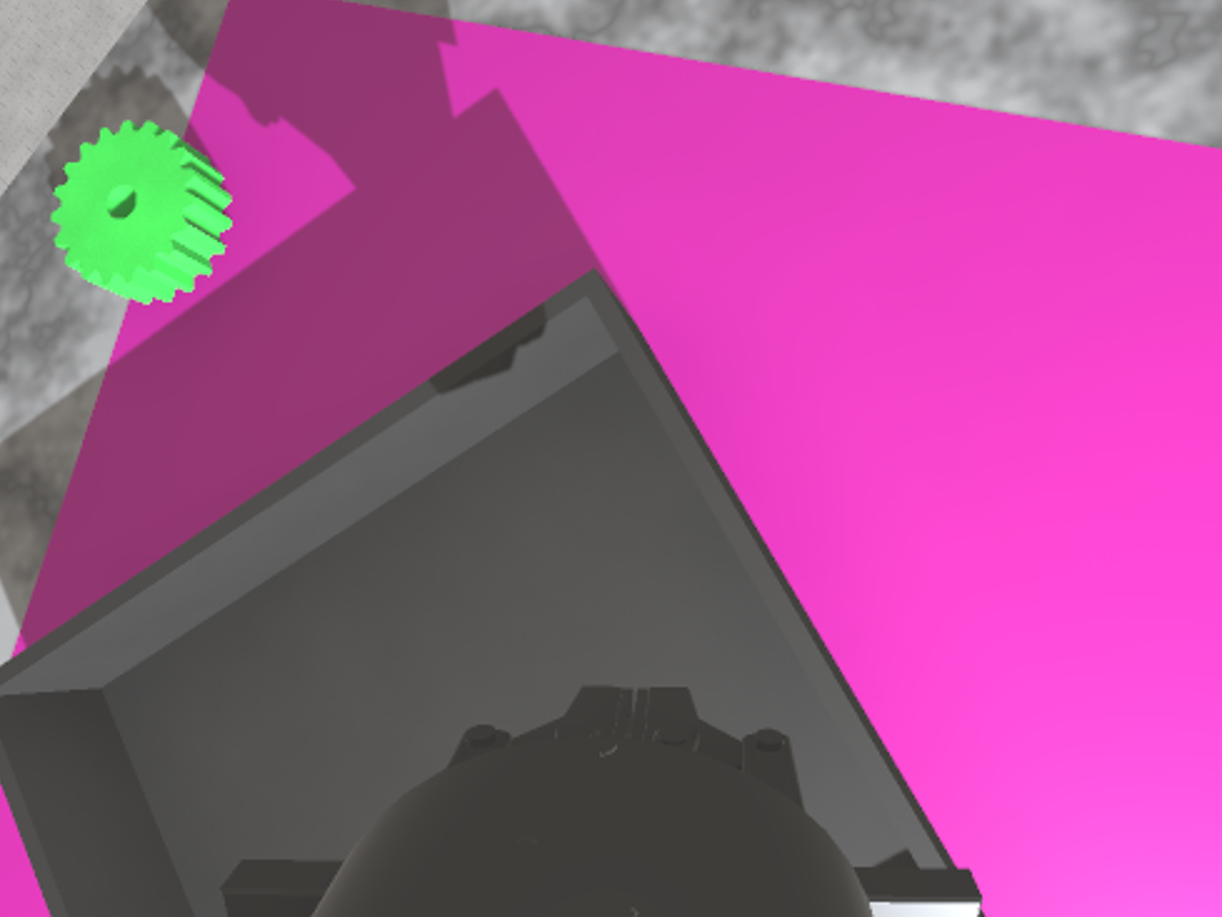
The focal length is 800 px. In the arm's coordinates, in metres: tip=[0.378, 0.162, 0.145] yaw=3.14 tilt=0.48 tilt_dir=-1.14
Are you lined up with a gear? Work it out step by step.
Gear: at (141, 213)
Where the gripper would land: (714, 695)
Offset right in the picture: about -0.194 m
Offset up in the picture: about 0.155 m
Picture right, in the arm's axes = (cos(yaw), sin(yaw)) = (cos(3.14), sin(3.14)) = (-1.000, 0.002)
Picture up, in the arm's axes = (-sin(yaw), cos(yaw)) = (-0.002, -1.000)
Move = offset right * picture right + offset up * picture up = -0.194 * (-1.000, 0.002) + 0.155 * (-0.002, -1.000) = (0.194, -0.155) m
New position = tip + move = (0.378, 0.162) + (0.194, -0.155) = (0.572, 0.007) m
Distance to move = sqrt(0.194^2 + (-0.155)^2) = 0.248 m
Lined up (within 0.02 m)? 0.248 >= 0.02, so no
